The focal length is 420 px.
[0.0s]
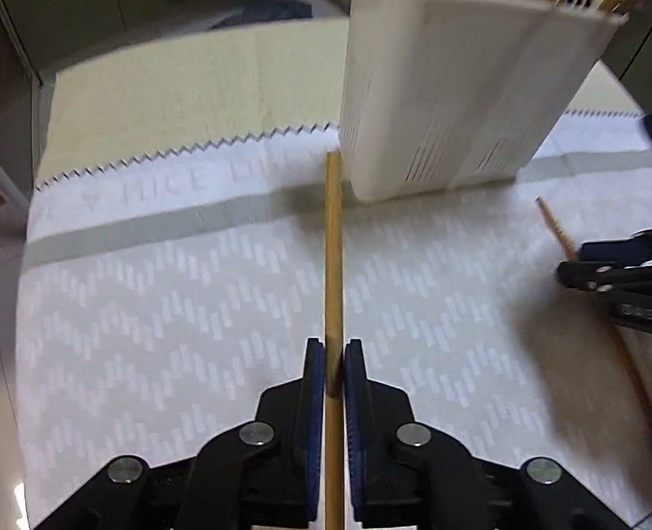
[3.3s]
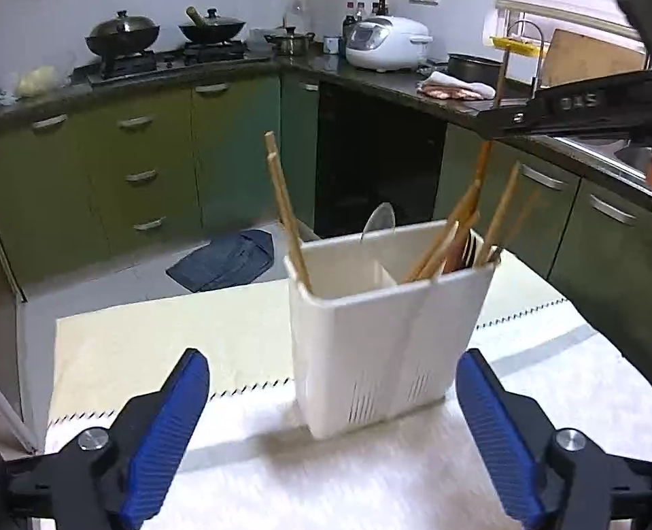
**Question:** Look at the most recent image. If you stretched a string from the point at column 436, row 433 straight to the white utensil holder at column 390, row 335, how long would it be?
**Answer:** About 12.9 centimeters

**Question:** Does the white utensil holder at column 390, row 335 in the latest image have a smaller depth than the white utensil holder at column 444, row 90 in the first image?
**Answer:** No

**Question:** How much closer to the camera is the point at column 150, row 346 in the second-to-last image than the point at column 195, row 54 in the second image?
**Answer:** 135.6 centimeters

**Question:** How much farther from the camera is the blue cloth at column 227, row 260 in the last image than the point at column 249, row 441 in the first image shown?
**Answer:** 171.3 centimeters

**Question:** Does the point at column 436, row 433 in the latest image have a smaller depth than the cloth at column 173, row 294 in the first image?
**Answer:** No

